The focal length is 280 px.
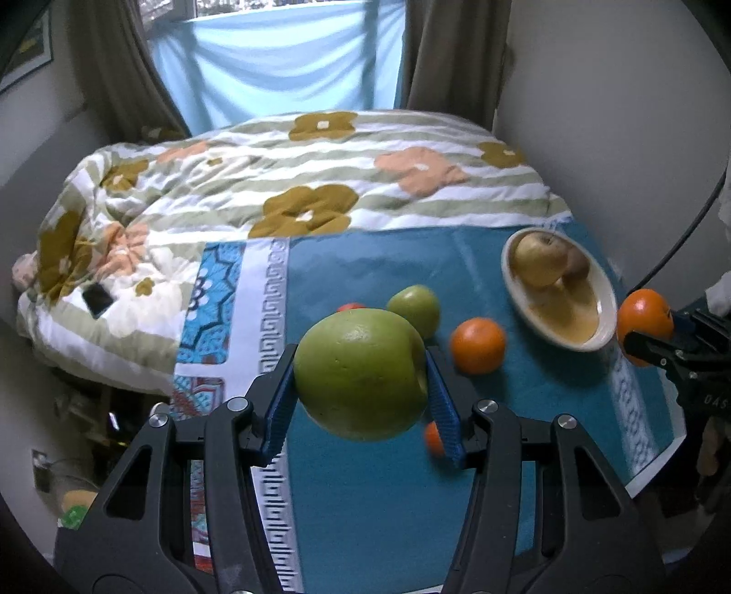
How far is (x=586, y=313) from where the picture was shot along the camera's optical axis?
300mm

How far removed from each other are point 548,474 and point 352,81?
1598 millimetres

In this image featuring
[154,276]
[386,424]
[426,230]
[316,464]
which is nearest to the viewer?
[386,424]

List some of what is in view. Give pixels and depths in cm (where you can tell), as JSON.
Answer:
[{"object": "teal cloth", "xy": [366, 494], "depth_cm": 19.0}, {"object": "large green apple", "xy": [359, 373], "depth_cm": 8.4}, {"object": "dark phone", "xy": [97, 299]}]

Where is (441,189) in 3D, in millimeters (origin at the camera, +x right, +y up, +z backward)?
(222, 262, -777)

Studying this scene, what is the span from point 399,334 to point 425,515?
206 mm

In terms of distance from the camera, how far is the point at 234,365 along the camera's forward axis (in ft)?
0.847

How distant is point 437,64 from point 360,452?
149.1cm

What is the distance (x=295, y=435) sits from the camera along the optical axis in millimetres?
222

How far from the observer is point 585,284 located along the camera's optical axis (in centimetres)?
32.8

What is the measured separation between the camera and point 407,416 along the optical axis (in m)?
0.089

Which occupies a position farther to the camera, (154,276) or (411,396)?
(154,276)

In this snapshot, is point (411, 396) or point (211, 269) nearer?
point (411, 396)

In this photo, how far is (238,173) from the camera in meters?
0.804

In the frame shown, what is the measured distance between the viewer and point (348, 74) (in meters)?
1.182

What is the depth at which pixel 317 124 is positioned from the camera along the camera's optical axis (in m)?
0.991

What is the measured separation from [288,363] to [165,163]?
110.6cm

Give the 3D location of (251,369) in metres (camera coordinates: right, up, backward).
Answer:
(-0.116, -0.092, -0.257)
